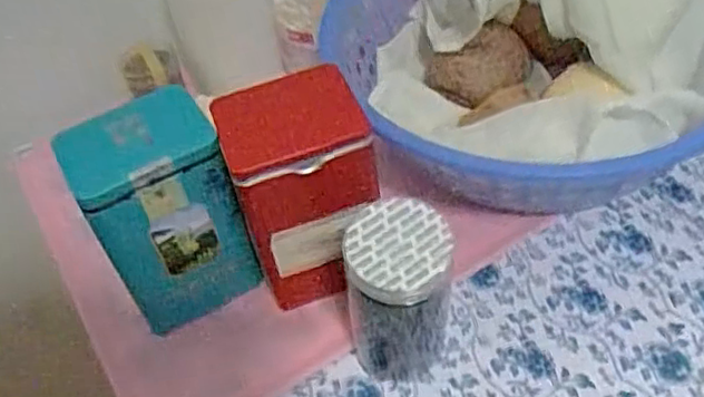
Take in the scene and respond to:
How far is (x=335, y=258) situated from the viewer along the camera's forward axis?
18.23 inches

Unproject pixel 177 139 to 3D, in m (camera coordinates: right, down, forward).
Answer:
(-0.099, -0.033, 0.406)

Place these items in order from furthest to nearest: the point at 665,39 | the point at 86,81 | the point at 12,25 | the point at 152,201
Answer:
the point at 86,81 > the point at 12,25 > the point at 665,39 > the point at 152,201

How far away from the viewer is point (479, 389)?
437 millimetres

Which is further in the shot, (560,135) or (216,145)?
(560,135)

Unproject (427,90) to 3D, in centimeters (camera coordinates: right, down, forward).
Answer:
(6.0, -8.6, 57.0)

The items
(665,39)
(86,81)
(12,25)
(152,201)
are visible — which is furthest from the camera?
(86,81)

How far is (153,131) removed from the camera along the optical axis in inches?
16.08

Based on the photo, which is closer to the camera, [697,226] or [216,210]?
[216,210]

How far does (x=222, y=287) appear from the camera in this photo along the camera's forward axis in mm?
484

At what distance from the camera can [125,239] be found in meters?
0.420

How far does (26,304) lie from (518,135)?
351 millimetres

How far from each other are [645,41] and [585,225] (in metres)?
0.142

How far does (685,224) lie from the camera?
0.503 m

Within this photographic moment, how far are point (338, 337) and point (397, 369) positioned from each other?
0.048 m

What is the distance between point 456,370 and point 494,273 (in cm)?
7.9

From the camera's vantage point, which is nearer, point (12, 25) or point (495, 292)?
point (495, 292)

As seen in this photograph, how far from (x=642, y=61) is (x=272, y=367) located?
0.341 m

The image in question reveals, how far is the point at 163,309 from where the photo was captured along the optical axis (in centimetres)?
47.6

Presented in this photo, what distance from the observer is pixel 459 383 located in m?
0.442

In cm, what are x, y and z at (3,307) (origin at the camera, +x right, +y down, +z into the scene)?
(-23.3, 7.3, 47.8)

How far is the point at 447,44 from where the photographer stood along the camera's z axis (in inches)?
22.09

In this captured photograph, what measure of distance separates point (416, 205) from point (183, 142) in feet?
0.451
